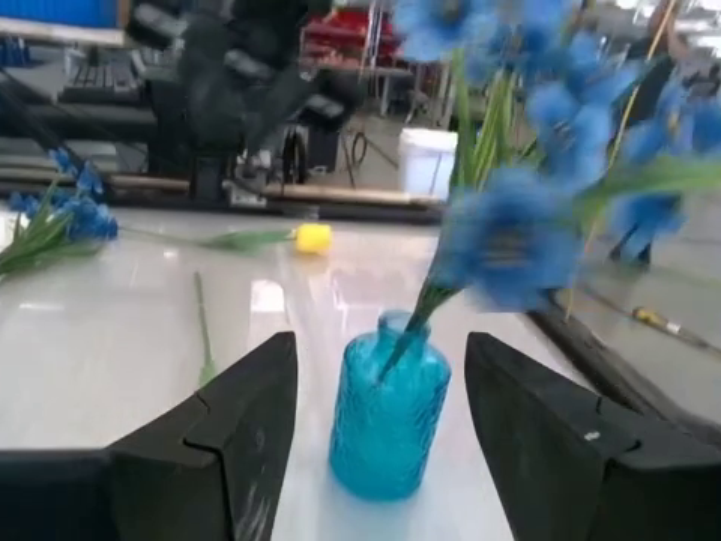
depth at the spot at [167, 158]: 101.4 cm
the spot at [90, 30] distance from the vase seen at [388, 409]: 240.8 cm
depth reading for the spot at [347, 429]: 28.4 cm
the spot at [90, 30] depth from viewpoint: 204.3 cm
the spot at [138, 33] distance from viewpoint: 35.2 cm
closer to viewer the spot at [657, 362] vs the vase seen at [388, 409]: The vase seen at [388, 409]
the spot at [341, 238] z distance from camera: 66.6 cm
